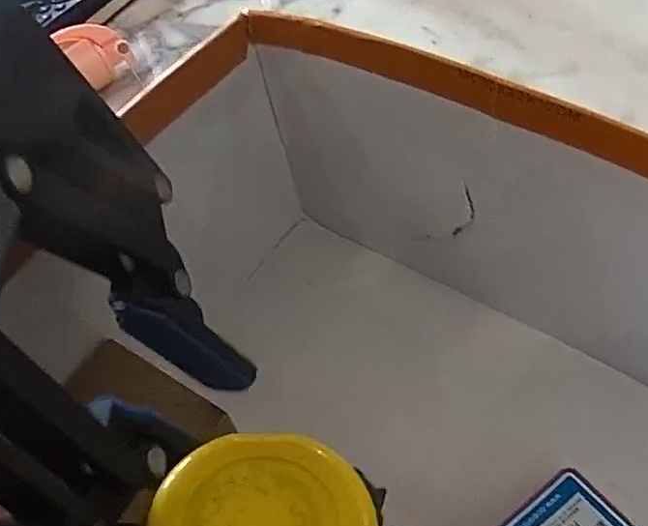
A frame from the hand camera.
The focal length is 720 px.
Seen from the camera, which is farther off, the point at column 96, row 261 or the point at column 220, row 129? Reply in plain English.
The farther one is the point at column 220, row 129.

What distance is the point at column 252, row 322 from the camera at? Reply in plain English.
The point at column 252, row 322 sits about 0.304 meters away.

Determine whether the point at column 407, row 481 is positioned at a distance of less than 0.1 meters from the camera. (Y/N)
N.

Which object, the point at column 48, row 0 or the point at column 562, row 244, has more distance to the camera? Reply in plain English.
The point at column 48, row 0, by depth.

